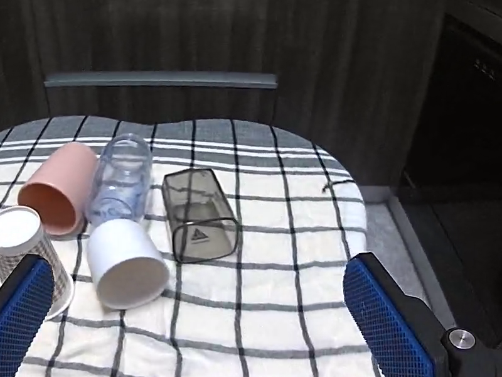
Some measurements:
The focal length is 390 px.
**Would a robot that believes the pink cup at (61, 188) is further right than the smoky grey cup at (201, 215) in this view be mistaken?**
Yes

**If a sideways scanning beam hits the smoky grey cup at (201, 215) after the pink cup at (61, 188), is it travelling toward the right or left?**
Right

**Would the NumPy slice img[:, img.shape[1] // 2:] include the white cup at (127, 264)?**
No

